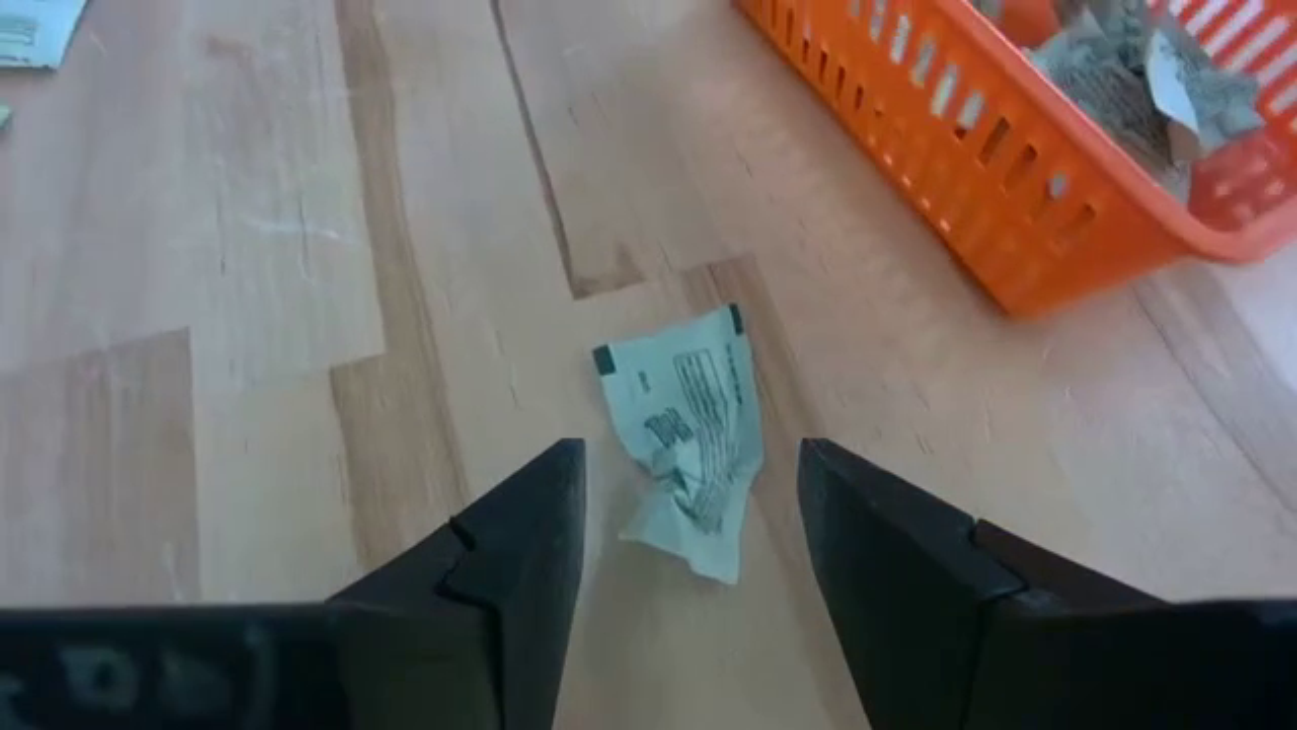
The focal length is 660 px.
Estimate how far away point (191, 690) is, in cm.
3.7
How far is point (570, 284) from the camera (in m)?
0.154
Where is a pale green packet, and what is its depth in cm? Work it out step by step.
Position in the image: (677, 376)
Edges: (669, 328), (706, 577)
Size in pixels = sqrt((706 - 669)^2 + (577 - 328)^2) = 252 px
True size ≈ 5.2 cm
Depth = focal length * true size / size in pixels = 660 * 5.2 / 252 = 13.6 cm
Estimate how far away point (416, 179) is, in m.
0.166
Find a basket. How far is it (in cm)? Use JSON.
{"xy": [1056, 220], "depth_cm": 11.6}
